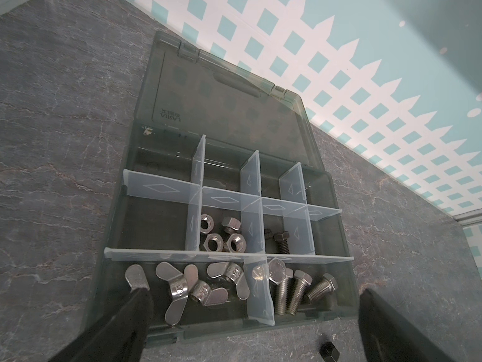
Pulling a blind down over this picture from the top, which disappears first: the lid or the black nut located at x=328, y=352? the lid
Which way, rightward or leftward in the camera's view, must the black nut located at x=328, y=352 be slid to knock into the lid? leftward
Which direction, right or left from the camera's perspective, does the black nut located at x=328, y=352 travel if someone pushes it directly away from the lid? right
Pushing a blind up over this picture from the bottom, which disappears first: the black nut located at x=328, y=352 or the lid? the black nut
